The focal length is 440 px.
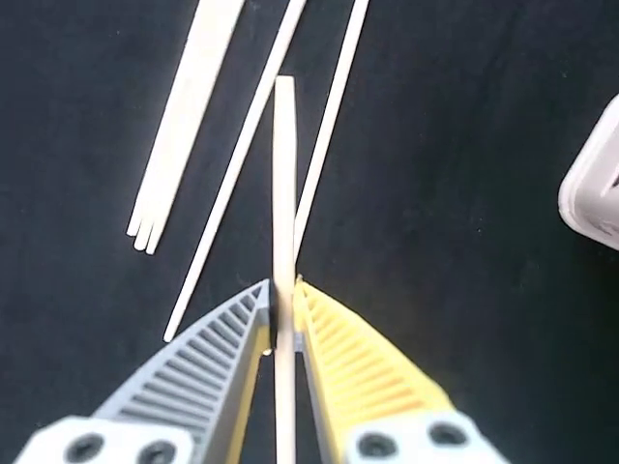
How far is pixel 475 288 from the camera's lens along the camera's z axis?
0.723 feet

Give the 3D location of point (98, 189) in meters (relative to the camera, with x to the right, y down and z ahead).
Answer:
(-0.101, -0.019, 0.222)

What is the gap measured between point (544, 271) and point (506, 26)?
0.116 meters

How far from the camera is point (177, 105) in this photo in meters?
0.210

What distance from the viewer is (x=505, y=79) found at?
19.9cm

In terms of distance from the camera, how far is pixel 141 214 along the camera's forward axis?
0.223m

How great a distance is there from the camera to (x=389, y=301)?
0.736ft

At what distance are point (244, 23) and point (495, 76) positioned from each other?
116mm

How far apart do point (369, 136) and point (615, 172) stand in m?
0.102

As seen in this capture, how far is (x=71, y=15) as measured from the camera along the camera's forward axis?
204 millimetres

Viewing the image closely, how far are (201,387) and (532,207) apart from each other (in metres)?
0.183

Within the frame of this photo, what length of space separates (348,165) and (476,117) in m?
0.062

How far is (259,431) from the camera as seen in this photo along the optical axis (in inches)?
9.66

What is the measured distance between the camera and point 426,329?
226 mm

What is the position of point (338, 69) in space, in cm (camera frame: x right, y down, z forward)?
(1.8, -7.2, 20.2)

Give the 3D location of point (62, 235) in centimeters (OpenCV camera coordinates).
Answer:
(-12.2, 0.4, 22.8)

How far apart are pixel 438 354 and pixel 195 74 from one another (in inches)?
7.25

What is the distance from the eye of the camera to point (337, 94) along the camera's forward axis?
20.4 centimetres
